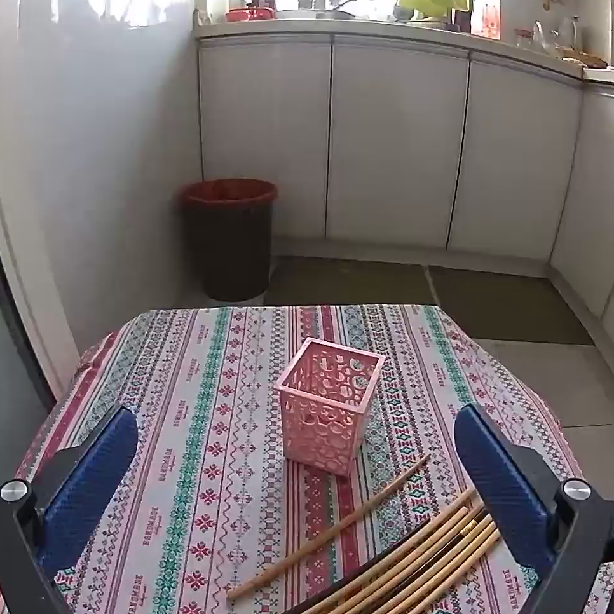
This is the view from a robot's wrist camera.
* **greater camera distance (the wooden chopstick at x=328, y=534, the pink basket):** pink basket
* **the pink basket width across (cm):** 7.5
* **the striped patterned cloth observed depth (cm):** 31.4
